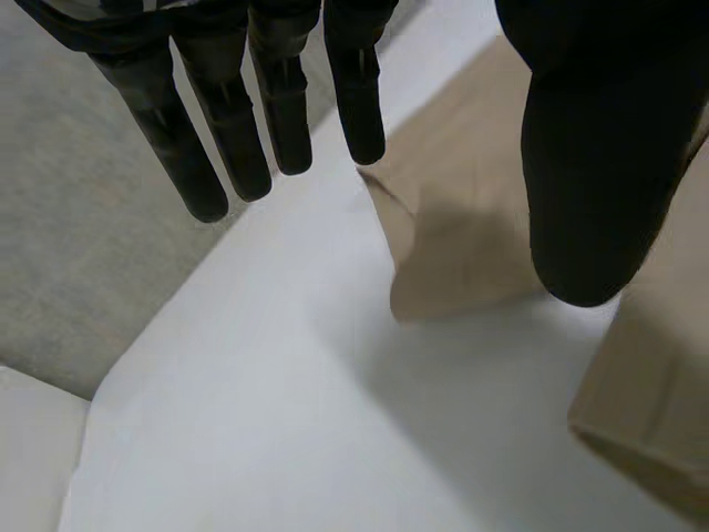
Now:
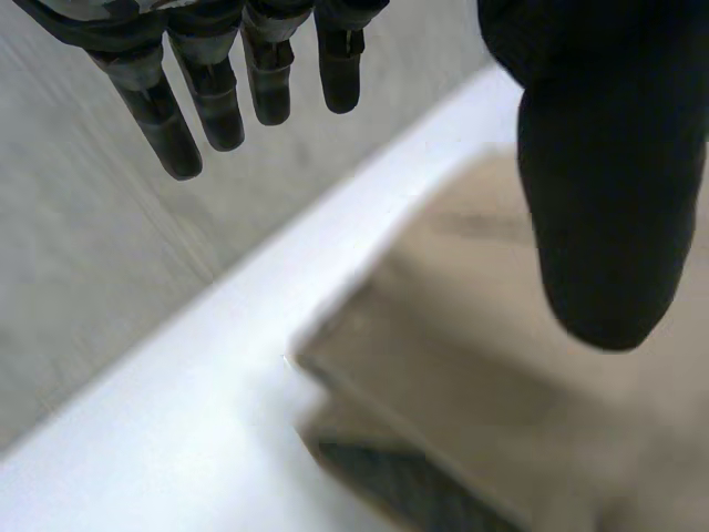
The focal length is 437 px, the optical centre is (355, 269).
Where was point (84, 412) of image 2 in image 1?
[265, 209]
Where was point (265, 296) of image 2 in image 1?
[399, 88]
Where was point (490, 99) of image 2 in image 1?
out of view
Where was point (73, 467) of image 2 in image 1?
[277, 233]
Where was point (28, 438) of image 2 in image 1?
[225, 236]
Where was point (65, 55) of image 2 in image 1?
out of view
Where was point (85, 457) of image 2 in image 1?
[284, 226]
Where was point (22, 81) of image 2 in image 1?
out of view
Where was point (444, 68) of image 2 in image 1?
out of view
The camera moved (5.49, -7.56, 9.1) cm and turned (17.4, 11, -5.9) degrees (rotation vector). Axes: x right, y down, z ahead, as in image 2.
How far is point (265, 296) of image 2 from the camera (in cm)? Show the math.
Same point in image 1: (399, 88)
Lens distortion: small
Without the rotation = (399, 88) rotated by (-17.4, -11, 5.9) degrees = (325, 231)
Parallax in y = 231 - 296 = -65 px
Pixels from centre = 231 - 269 = -38 px
Depth = (focal length · move down - pixels from centre · move ahead) / parallax = (437 · (-7.56) - (-38) · 9.1) / (-65) = (-3303.72 - (-345.8)) / (-65) = -2957.92 / (-65) = 45.5 cm
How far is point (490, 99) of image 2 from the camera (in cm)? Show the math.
Same point in image 1: out of view, so can't triangulate
Depth ≈ 61.6 cm
